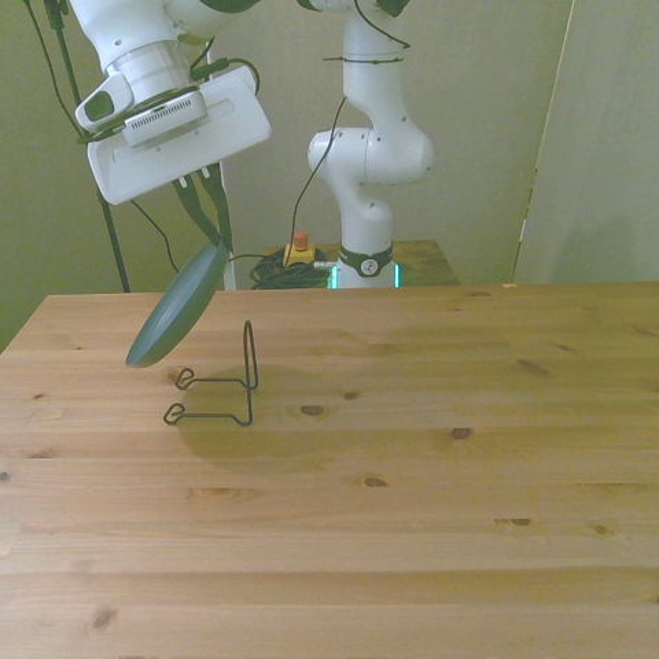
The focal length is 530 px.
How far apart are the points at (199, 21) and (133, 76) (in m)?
0.102
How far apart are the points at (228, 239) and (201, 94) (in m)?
0.156
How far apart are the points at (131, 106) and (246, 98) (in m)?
0.120
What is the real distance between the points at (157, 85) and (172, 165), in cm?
8.1
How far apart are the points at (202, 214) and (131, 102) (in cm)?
13.5
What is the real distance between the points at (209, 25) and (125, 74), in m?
0.114
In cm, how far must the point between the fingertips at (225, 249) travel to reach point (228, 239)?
1.7
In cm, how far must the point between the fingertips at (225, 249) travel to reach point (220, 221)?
3.5
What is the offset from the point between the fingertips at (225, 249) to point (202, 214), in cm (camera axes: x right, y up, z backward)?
-2.4, 3.5, 2.4
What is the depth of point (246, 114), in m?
0.576
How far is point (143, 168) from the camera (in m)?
0.582
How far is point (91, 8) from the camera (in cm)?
51.9
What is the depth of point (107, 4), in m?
0.515
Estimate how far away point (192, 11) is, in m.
0.557
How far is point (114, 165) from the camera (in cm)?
57.9
